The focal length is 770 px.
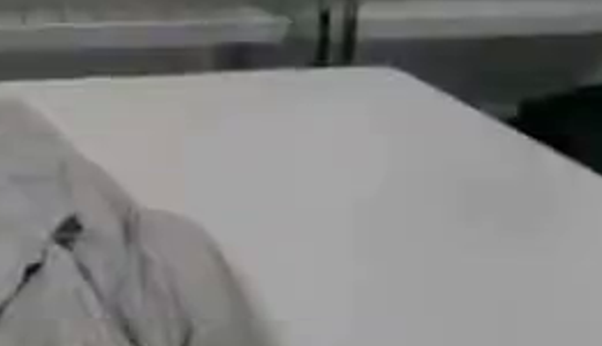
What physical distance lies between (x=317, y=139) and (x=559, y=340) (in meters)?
0.262

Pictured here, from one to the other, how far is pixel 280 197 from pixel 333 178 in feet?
0.161

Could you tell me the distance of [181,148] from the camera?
525 mm

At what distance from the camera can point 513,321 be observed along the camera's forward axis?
355mm

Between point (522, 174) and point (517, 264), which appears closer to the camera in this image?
point (517, 264)

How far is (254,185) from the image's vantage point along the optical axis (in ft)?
1.568

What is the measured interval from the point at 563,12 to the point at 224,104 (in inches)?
41.99

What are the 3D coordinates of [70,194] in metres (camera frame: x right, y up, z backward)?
(-0.126, -0.011, -0.403)

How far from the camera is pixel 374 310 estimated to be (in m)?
0.354

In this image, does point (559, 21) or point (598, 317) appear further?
point (559, 21)

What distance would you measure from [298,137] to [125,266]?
25.3cm

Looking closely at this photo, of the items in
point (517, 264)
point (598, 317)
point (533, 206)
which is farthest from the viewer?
point (533, 206)

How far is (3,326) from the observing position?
0.293m

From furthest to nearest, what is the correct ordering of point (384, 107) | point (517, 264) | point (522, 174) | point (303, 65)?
point (303, 65), point (384, 107), point (522, 174), point (517, 264)

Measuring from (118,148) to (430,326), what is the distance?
0.263 meters

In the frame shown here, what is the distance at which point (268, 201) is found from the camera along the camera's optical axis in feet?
1.497

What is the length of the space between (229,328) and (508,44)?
1686 millimetres

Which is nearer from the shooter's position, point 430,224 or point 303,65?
point 430,224

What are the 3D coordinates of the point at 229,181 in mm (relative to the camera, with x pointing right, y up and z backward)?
(-46, -5, -479)

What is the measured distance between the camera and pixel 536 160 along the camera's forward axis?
560 millimetres

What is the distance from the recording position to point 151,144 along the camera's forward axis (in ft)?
1.741

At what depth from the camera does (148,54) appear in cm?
159.0

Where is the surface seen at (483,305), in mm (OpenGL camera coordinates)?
(81, -61, -366)
